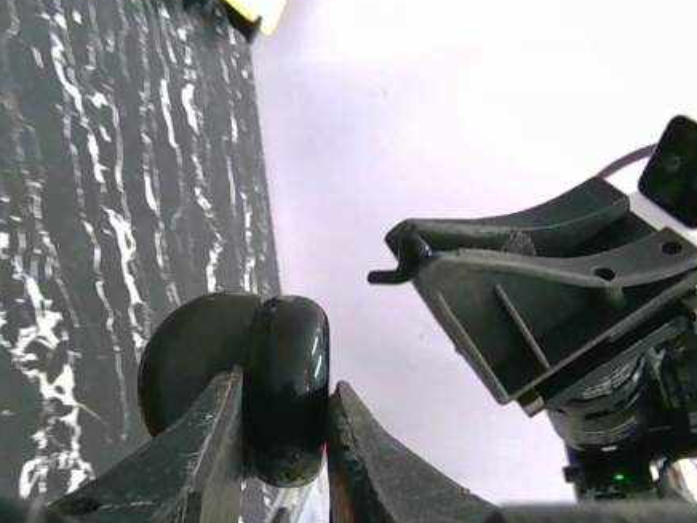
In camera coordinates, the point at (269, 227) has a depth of 76.6 cm.
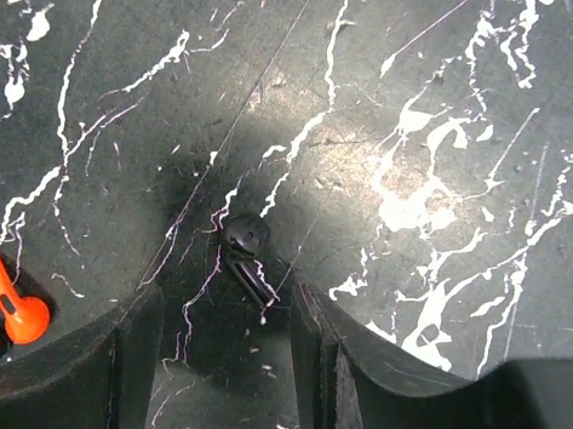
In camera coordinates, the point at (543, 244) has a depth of 16.7 cm.
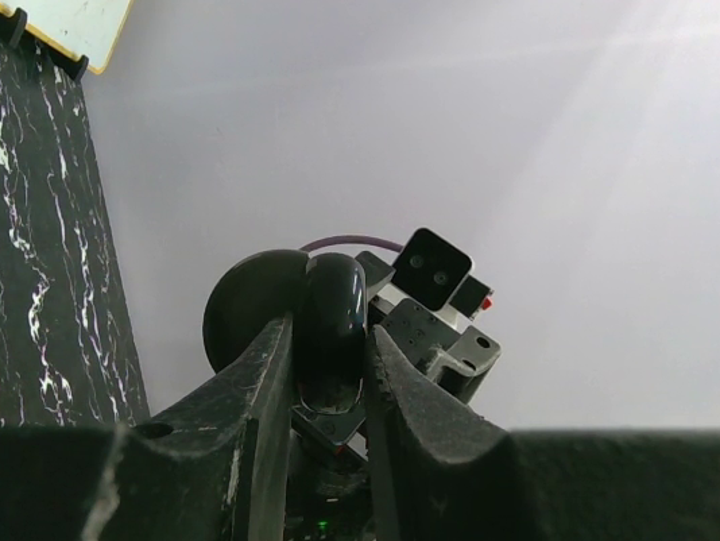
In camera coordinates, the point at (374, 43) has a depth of 71.5 cm.
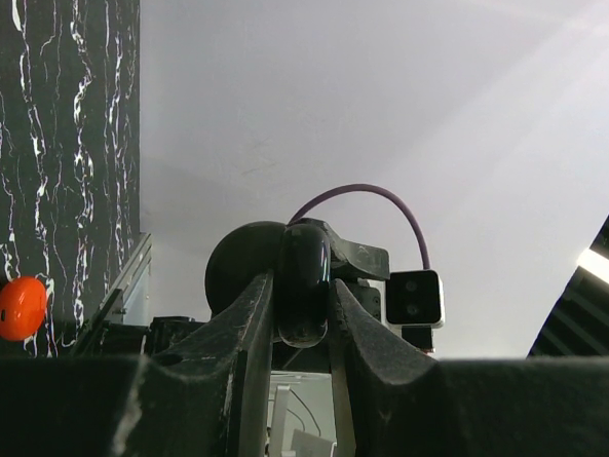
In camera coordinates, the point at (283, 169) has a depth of 74.7 cm.
